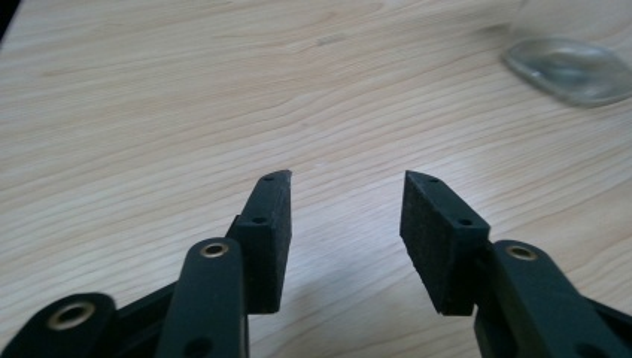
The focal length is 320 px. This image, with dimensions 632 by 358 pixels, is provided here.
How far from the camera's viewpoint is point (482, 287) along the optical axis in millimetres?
73

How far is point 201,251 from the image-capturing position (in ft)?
0.226

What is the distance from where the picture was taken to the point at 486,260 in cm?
7.2

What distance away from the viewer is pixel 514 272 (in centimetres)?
6.2

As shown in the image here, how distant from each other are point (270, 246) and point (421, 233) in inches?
1.67

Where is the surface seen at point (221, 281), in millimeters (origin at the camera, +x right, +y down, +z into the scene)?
(-18, 19, 60)

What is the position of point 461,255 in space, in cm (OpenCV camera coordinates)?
(3.3, 1.7, 7.4)

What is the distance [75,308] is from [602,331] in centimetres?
8.5

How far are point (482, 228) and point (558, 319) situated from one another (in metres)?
0.024

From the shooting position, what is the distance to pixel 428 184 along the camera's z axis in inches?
3.70

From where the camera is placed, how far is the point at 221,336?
1.90 inches

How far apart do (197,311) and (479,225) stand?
6.1cm

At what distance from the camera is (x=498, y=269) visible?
65 mm

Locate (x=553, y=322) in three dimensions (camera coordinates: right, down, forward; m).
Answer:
(0.037, 0.023, 0.050)

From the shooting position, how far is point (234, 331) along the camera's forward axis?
49mm

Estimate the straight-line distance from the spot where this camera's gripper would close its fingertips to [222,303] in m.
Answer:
0.065

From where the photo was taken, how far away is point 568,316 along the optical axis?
5.1 centimetres
